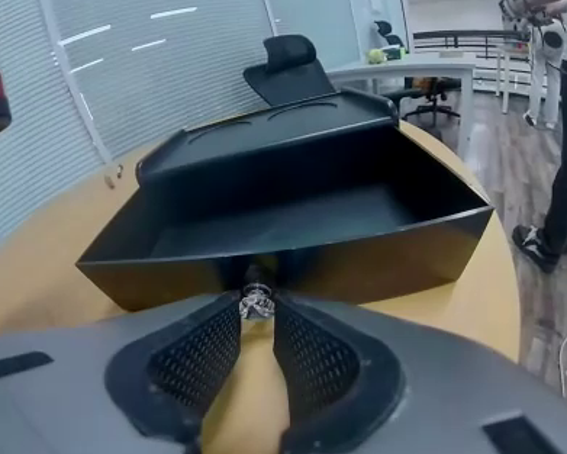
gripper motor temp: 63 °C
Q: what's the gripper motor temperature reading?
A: The gripper motor is reading 63 °C.
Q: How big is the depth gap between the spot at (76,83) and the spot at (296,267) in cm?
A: 37.8 centimeters
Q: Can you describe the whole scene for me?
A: A gripper with two dark, textured finger pads is at the front of an open black drawer or box, with a shiny metallic piece between the fingers. The box sits on a light wood-coloured table with rounded edges. Behind it are office chairs, a white desk, glass panels with blinds, and part of a person standing on the right.
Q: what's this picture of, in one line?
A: A wrist or gripper camera view of two gripper fingers at the front of an open black drawer-like box on a table in an office.
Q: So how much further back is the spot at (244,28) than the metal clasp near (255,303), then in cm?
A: 74.3 centimeters
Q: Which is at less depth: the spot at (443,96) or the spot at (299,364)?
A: the spot at (299,364)
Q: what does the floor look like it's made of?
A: Greyish-brown wood or wood-look planks
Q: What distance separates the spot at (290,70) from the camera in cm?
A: 95.2 centimeters
